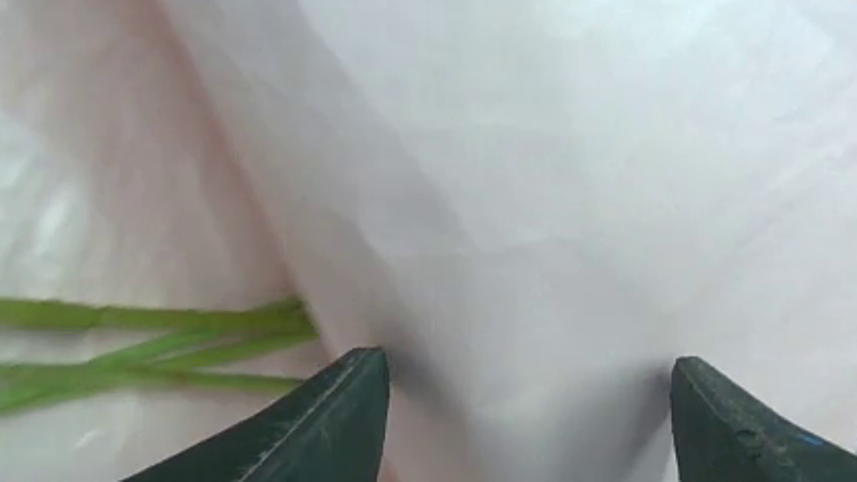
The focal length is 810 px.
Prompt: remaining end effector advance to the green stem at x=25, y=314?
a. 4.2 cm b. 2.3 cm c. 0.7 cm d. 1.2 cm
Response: a

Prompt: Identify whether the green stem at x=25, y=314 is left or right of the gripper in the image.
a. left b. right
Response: a

